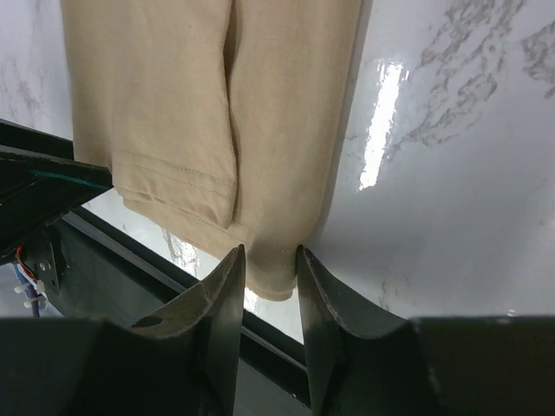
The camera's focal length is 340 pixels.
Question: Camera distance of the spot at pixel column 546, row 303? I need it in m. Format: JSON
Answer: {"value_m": 0.102}

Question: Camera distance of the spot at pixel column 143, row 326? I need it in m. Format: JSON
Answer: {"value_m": 0.070}

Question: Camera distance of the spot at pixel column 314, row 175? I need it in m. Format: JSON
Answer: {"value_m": 0.129}

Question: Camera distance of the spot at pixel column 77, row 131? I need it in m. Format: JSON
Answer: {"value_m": 0.213}

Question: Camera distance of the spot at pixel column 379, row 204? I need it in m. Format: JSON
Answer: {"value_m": 0.125}

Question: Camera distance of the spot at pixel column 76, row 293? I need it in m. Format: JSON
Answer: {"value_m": 0.322}

